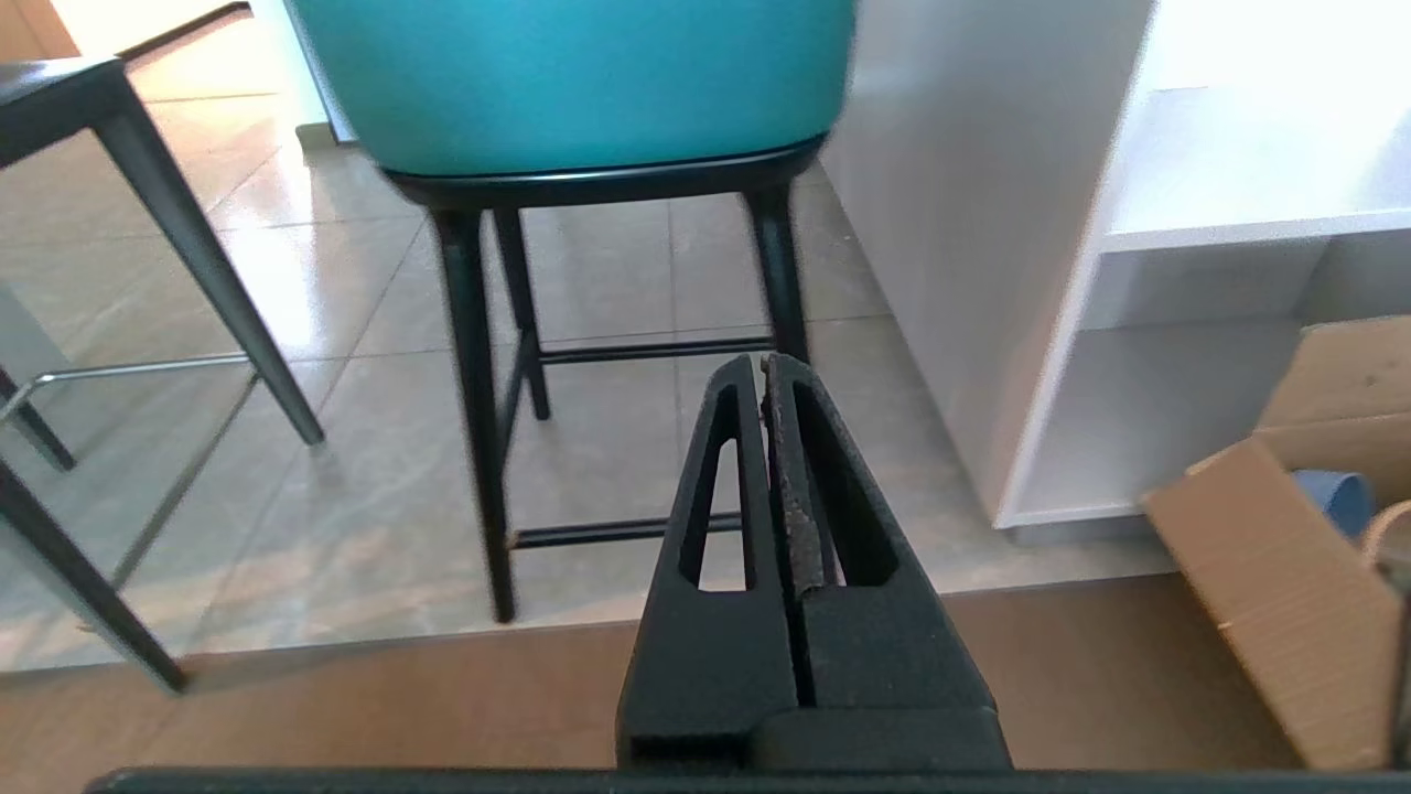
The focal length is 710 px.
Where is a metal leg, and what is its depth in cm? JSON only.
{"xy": [129, 136], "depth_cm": 76.9}
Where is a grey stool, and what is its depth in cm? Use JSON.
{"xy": [66, 97], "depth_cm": 69.4}
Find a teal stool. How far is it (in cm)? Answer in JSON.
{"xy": [526, 103], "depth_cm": 45.5}
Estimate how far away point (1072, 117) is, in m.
0.548
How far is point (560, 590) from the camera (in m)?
0.875
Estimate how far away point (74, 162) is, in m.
2.155
